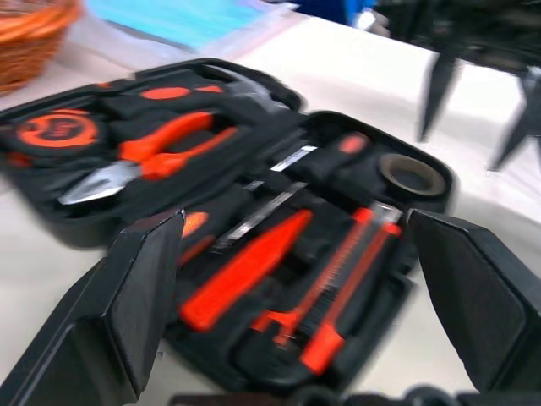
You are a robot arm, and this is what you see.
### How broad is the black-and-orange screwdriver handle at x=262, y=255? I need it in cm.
~1.8 cm

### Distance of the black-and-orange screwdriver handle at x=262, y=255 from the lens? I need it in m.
~0.183 m

